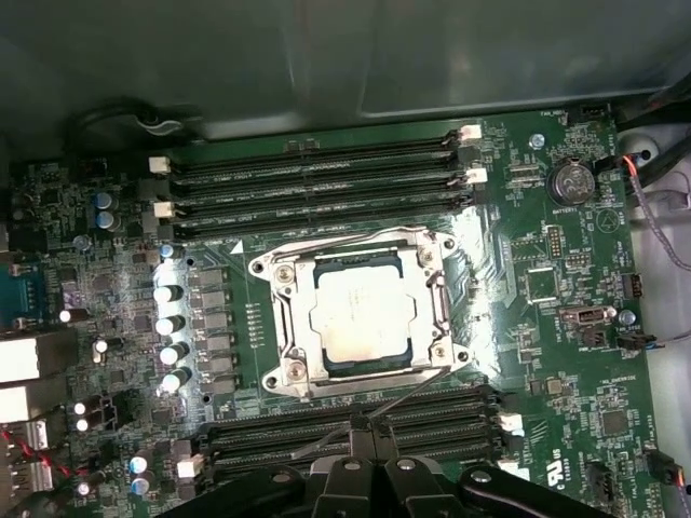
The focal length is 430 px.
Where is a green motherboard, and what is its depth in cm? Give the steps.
Position in the image: (524, 202)
Endpoints: (79, 357), (639, 310)
Size in the image = √((639 - 79)² + (357 - 310)²) = 562 px
Physical size ≈ 27.9 cm
Depth = focal length × physical size / size in the image = 430 × 27.9 / 562 = 21.3 cm
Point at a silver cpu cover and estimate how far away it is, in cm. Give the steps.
Position in the image: (361, 304)
Endpoints: (275, 323), (447, 300)
Size in the image = √((447 - 275)² + (323 - 300)²) = 174 px
Physical size ≈ 8.4 cm
Depth = focal length × physical size / size in the image = 430 × 8.4 / 174 = 20.8 cm
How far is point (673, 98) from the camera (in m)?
0.188
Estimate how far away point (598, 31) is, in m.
0.149
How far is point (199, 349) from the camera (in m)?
0.204
